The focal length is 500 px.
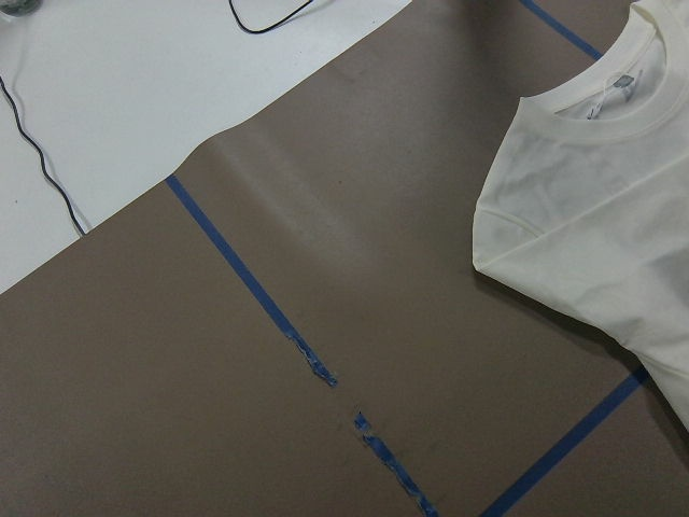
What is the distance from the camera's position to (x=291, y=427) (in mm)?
393

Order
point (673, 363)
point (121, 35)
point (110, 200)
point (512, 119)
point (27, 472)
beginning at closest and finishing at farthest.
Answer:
point (673, 363) < point (27, 472) < point (512, 119) < point (110, 200) < point (121, 35)

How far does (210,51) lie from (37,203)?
0.294m

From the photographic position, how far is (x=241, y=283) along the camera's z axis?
17.24 inches

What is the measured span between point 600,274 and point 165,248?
0.376 metres

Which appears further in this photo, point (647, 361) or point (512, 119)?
point (512, 119)

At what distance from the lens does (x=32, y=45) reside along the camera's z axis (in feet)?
2.300

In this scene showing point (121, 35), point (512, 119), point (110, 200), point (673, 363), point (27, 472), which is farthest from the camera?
point (121, 35)

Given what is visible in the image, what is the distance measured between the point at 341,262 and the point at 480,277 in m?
0.119

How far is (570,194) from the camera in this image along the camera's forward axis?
0.439 meters

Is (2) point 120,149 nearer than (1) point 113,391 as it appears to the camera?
No

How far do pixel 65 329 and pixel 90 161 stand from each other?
27.2 centimetres

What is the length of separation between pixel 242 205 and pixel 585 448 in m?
0.345

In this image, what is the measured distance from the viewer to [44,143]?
640 mm

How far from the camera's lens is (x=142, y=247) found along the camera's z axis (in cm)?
45.9

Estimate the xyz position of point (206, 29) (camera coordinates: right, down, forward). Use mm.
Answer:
(-190, -317, 684)

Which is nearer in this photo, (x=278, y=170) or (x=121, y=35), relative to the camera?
(x=278, y=170)

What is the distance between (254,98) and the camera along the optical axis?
0.636m

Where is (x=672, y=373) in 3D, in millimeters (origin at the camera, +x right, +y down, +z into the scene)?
(242, 83, 369)

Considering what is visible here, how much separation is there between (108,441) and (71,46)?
0.564 meters

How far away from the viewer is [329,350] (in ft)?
1.347

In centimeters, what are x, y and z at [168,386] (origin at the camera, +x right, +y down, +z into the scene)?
(-14.6, 10.3, 41.3)

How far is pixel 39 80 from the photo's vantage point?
67.8 centimetres
